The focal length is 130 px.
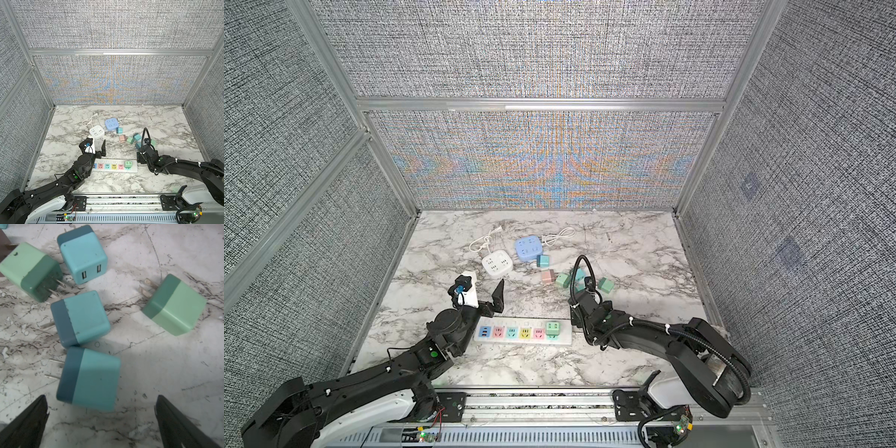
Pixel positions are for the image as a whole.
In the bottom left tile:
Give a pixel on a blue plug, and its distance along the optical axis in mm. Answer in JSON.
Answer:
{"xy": [89, 379], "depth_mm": 98}

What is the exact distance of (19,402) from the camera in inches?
4.41

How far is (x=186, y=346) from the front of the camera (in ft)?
0.47

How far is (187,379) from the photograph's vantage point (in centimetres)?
13.5

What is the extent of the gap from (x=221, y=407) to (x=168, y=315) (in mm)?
100

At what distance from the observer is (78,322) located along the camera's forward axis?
10.6 centimetres

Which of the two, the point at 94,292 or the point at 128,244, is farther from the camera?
the point at 128,244

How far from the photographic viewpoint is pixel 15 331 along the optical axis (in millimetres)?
124

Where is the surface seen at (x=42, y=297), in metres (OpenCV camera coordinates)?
(-0.074, -0.038, 0.126)

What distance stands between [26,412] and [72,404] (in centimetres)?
3.1

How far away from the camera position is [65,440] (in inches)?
4.37

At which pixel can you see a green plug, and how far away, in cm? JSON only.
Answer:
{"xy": [30, 273], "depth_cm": 11.0}

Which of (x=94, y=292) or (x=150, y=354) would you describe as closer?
(x=94, y=292)

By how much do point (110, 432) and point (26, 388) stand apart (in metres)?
0.09

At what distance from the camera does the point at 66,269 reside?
0.475ft

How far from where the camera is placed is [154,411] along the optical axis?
12.5cm

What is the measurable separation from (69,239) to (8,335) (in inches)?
4.41

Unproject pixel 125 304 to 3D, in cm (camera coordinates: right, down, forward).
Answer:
(1.5, -3.4, 14.4)

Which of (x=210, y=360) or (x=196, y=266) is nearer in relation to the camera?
(x=210, y=360)
